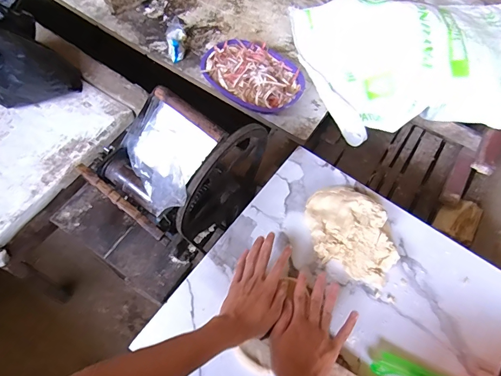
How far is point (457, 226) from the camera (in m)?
1.105
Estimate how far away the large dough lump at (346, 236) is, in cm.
67.2
